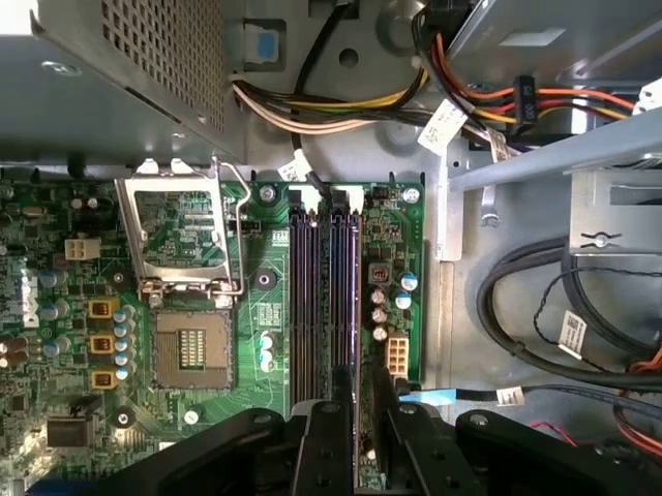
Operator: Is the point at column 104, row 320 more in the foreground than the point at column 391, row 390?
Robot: No
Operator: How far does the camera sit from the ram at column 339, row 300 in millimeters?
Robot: 201mm
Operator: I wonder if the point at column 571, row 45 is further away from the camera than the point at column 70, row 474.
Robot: No
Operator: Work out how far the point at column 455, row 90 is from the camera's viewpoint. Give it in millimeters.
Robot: 169mm
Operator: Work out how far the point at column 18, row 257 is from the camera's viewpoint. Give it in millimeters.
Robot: 207mm
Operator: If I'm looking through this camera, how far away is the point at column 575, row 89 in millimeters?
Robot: 192mm
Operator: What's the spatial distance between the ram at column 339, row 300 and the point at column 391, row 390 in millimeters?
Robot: 76mm
